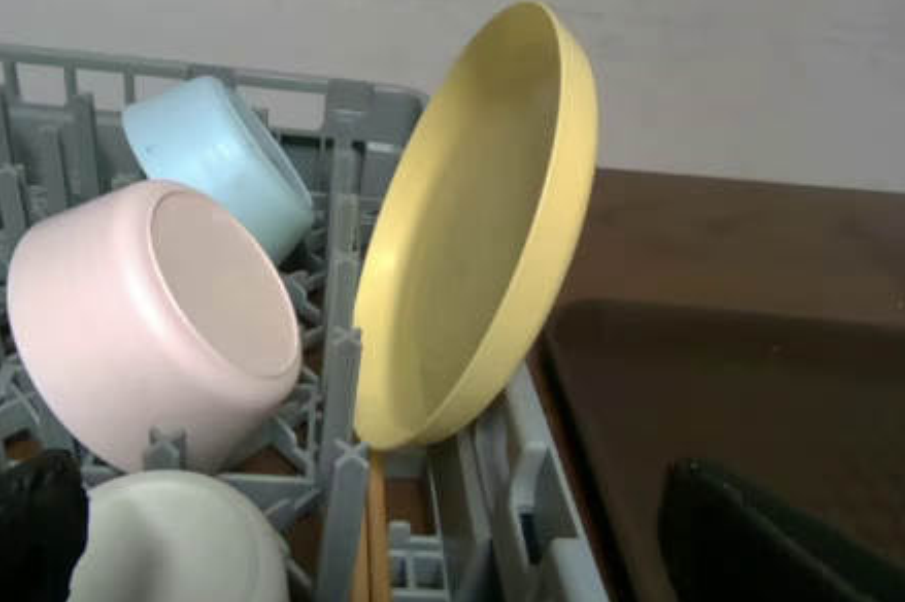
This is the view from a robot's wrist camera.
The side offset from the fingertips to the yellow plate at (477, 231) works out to 4.9cm to the right.
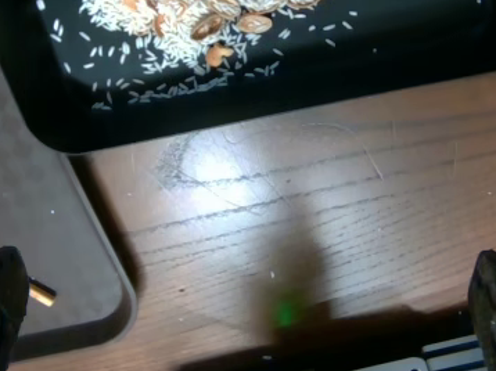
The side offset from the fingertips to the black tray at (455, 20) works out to 11.7cm to the right.
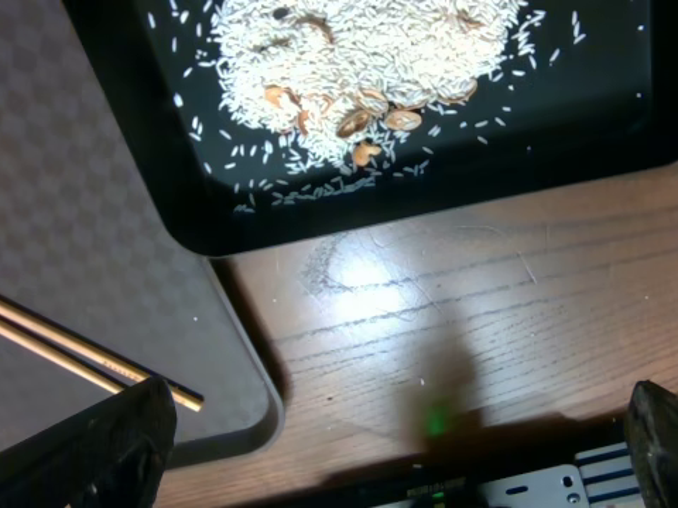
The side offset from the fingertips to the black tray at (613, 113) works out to 11.5cm to the right.
